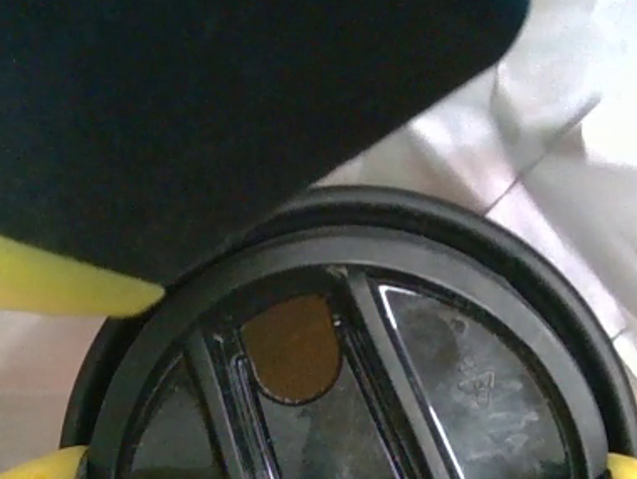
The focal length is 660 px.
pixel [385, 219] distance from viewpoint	9 centimeters
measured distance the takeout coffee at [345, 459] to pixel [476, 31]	6 centimeters
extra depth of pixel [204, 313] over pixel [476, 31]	4 centimeters
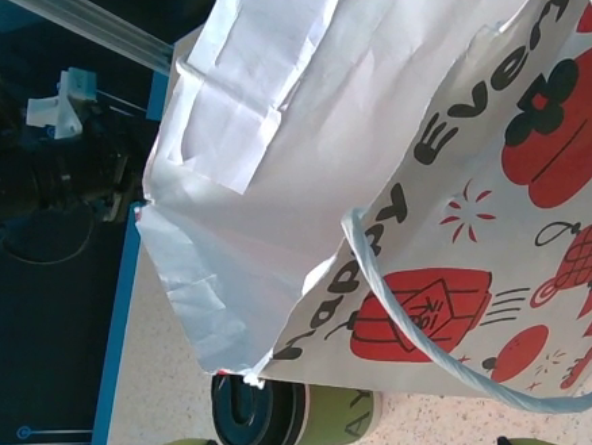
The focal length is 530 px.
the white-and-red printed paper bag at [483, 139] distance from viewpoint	16 centimeters
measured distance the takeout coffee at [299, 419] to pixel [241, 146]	19 centimeters
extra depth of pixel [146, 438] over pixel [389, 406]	27 centimeters
